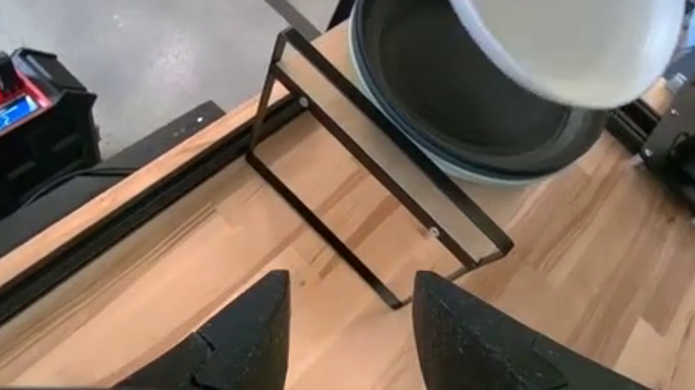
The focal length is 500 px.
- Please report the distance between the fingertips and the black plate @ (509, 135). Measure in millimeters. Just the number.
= 283
